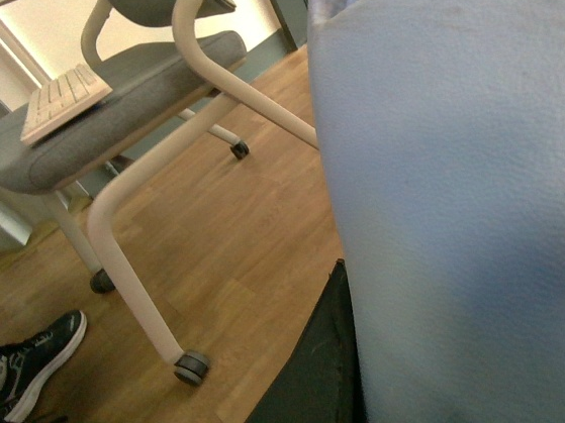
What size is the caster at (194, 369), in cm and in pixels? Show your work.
Real span ≈ 5.4 cm
Edge pixels: (178, 361), (205, 375)
Span in pixels = sqrt((205 - 178)^2 + (375 - 361)^2) = 30 px
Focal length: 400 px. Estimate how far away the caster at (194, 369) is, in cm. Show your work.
Distance from the camera = focal length * real span / span in pixels = 400 * 5.4 / 30 = 72.0 cm
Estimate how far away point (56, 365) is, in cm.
84.7
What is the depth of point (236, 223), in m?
1.072
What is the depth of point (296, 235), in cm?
93.1
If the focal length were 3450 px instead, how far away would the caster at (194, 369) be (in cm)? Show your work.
Distance from the camera = focal length * real span / span in pixels = 3450 * 5.4 / 30 = 621.0 cm
